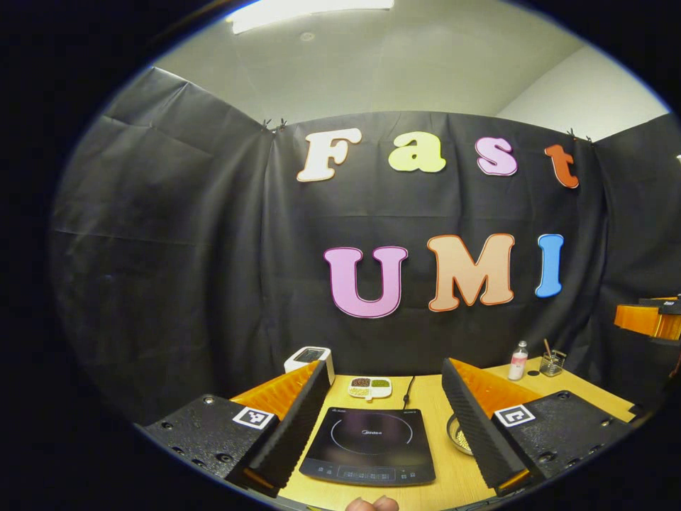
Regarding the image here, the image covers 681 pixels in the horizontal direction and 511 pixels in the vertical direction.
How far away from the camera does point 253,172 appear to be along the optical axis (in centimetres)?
95.1

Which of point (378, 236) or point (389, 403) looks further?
point (378, 236)

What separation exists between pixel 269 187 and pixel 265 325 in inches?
27.08

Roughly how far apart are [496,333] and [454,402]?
2.814ft

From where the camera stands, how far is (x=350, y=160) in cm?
89.5

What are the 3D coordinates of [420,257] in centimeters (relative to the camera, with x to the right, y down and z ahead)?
(28.7, 0.7, 78.0)

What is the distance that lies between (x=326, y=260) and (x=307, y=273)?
101mm

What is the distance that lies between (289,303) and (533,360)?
1128 millimetres

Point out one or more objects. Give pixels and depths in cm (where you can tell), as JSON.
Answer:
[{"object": "white box", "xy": [310, 359]}, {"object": "glass", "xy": [552, 363]}, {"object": "pot", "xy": [457, 434]}, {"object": "cooktop", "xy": [369, 446]}, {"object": "bottle", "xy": [518, 360], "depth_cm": 53.4}, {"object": "small tray", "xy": [369, 387], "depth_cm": 70.0}]

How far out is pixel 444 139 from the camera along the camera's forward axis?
79.4 cm

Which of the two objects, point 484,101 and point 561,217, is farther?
point 484,101

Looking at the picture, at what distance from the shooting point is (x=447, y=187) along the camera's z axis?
0.775 m

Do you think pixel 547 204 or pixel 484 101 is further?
pixel 484 101

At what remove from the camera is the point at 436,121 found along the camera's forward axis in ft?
2.683

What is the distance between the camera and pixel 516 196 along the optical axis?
2.276 feet

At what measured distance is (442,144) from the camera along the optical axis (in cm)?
79.4

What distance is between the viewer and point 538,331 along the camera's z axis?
0.649 metres

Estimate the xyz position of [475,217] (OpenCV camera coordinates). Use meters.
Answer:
(0.505, -0.170, 0.737)
